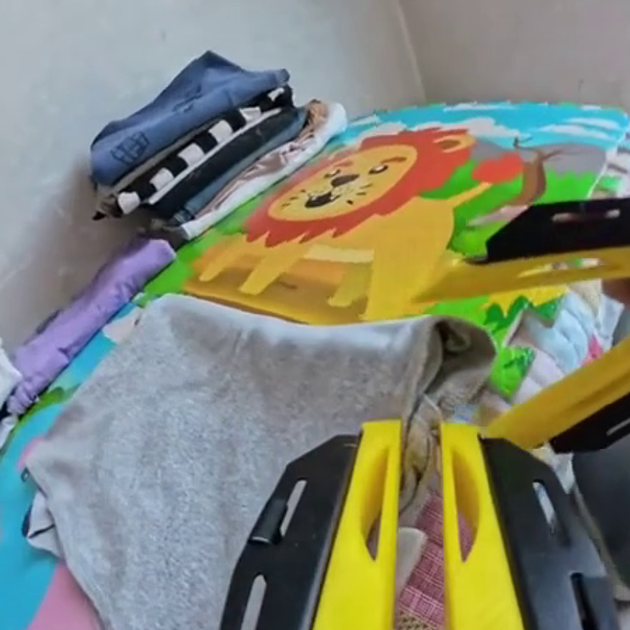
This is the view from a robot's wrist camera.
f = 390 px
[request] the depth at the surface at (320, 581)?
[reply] 2.6 inches
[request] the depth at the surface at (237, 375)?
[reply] 15.2 inches
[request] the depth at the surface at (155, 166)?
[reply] 31.7 inches
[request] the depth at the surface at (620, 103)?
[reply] 48.2 inches
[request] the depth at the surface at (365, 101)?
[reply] 63.7 inches
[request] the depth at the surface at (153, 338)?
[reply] 20.5 inches
